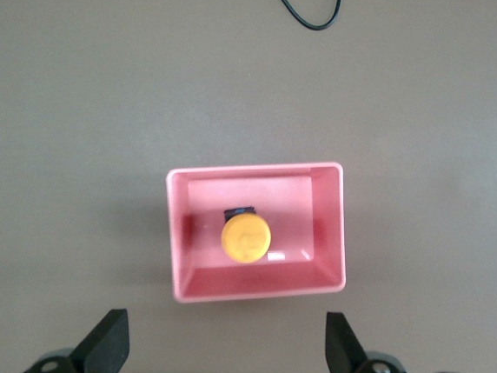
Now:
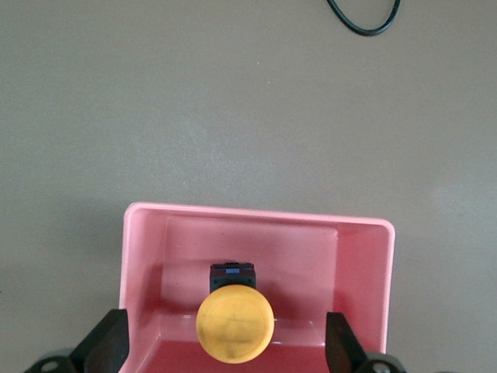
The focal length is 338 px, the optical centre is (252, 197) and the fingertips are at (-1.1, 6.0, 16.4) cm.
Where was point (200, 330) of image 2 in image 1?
[224, 244]
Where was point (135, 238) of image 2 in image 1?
[175, 194]
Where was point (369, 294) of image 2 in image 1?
[332, 217]
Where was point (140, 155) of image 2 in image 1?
[162, 139]
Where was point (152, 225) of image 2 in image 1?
[183, 186]
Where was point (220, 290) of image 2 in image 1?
[233, 218]
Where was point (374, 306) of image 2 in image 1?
[336, 225]
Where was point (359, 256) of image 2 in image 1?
[324, 192]
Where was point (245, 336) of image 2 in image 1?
[253, 244]
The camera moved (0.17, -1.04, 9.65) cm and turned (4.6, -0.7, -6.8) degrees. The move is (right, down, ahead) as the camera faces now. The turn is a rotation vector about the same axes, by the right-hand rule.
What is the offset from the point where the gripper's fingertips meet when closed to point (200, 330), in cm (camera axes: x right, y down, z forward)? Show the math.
Same point in image 1: (224, 244)
Lens distortion: small
Without the rotation = (224, 244) rotated by (-4.6, 0.7, 6.8) degrees = (221, 268)
Disparity in y = 268 − 330 = -62 px
Pixels from centre = 268 − 197 = 71 px
Depth = (focal length × move down − pixels from centre × move ahead) / disparity = (338 × (-1.04) − 71 × 9.65) / (-62) = (-351.52 − 685.15) / (-62) = -1036.67 / (-62) = 16.7 cm
Right of the camera = (x − centre x) × depth / focal length = (200 − 252) × 16.7 / 338 = -2.6 cm
Down from the camera = (y − centre y) × depth / focal length = (330 − 197) × 16.7 / 338 = 6.6 cm
From the fingertips = (right, down, depth) − fingertips = (-2.6, 6.6, 16.7) − (-1.1, 6.0, 16.4) = (-1.5, 0.6, 0.3) cm
If I closed now, would that point be between the fingertips? yes
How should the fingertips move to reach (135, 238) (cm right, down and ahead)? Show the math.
Same point in image 1: (175, 194)
Lens distortion: small
Without the rotation = (175, 194) rotated by (-4.6, 0.7, 6.8) degrees = (179, 212)
Disparity in x = 179 − 135 = 44 px
Pixels from centre = 179 − 252 = -73 px
Depth = (focal length × move right − pixels from centre × move ahead) / disparity = (338 × 0.17 − (-73) × 9.65) / 44 = (57.46 − (-704.45)) / 44 = 761.91 / 44 = 17.3 cm
Right of the camera = (x − centre x) × depth / focal length = (135 − 252) × 17.3 / 338 = -6.0 cm
Down from the camera = (y − centre y) × depth / focal length = (238 − 197) × 17.3 / 338 = 2.1 cm
From the fingertips = (right, down, depth) − fingertips = (-6.0, 2.1, 17.3) − (-1.1, 6.0, 16.4) = (-4.9, -3.9, 0.9) cm
If I closed now, would that point be between the fingertips? no
